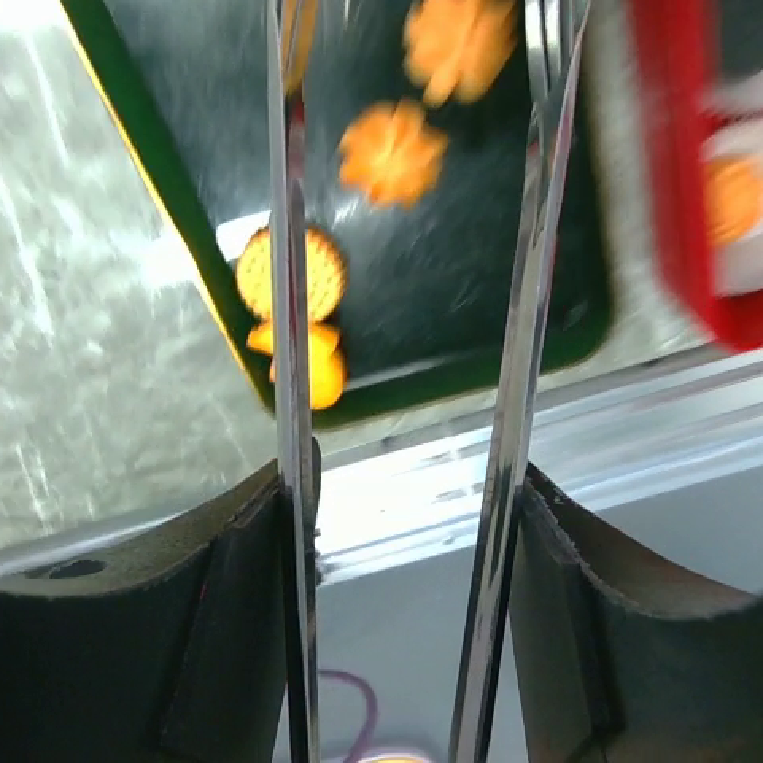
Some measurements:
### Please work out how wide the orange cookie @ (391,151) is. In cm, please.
It measures about 4.1 centimetres.

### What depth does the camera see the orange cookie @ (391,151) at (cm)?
Maybe 25.7 centimetres.

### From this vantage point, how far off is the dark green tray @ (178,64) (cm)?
About 24.5 centimetres.

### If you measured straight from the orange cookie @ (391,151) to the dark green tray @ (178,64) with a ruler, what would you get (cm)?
I get 9.1 centimetres.

